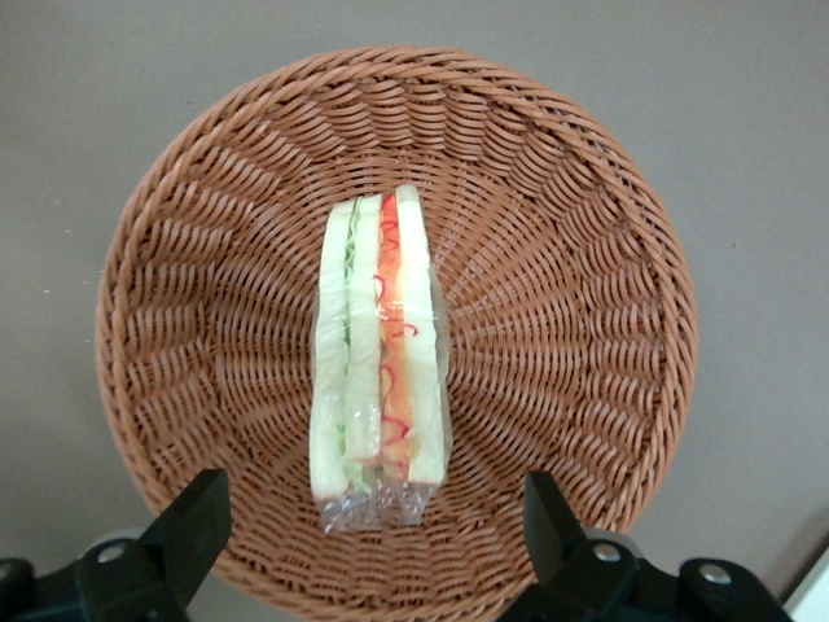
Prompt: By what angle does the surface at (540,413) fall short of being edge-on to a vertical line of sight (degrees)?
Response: 83

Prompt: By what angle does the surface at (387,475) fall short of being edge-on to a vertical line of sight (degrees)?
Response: 76

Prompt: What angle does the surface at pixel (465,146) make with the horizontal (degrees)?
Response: 62

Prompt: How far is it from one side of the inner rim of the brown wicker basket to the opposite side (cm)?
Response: 27.1

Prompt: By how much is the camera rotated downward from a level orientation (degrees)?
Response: 82

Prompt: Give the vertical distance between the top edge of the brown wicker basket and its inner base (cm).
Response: 4.8

